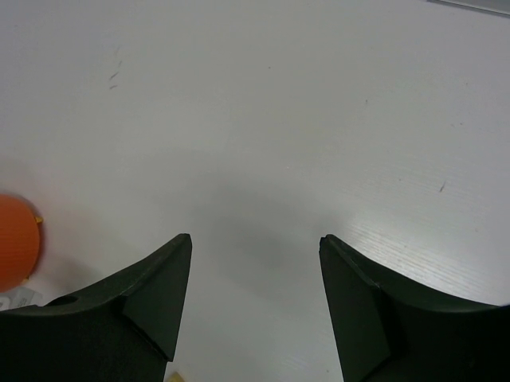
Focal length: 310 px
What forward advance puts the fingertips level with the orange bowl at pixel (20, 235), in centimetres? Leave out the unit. 15.0
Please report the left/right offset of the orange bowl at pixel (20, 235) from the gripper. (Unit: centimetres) 31.3 left
